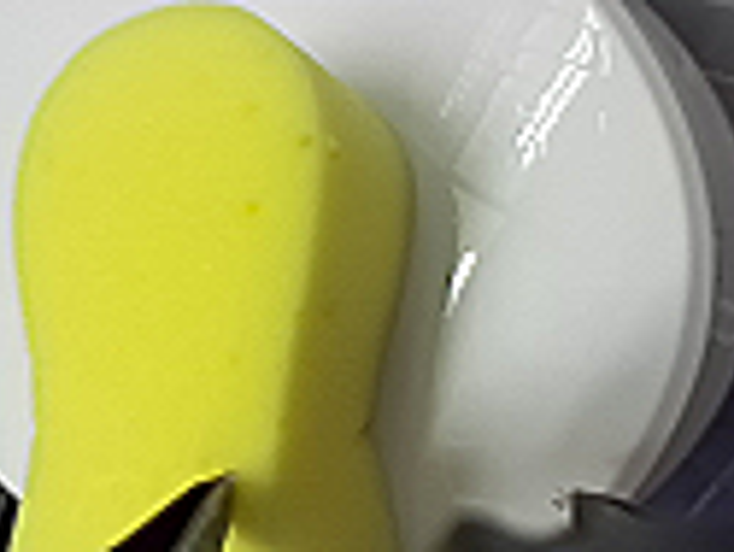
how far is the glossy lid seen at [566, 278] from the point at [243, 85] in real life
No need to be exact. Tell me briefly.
Around 101 mm.
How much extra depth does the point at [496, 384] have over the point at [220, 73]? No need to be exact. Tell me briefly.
It's 24 mm deeper.
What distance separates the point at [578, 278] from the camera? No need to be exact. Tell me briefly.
Its depth is about 147 mm.
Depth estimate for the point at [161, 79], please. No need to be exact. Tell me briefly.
It's about 136 mm away.
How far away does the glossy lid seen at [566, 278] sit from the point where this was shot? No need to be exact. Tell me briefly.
Around 148 mm.
